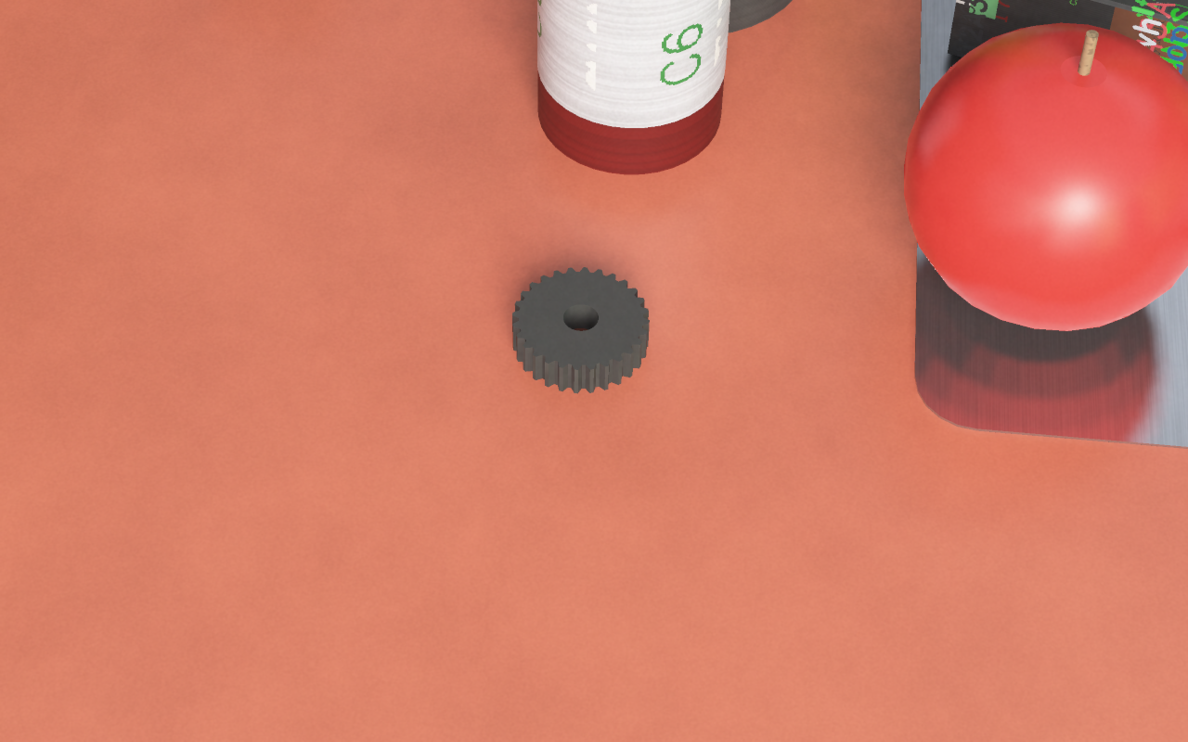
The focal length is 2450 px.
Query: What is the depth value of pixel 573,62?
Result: 54 centimeters.
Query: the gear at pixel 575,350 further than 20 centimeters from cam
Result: Yes.
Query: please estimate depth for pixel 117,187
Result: 56 centimeters.
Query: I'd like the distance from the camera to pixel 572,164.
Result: 56 centimeters.
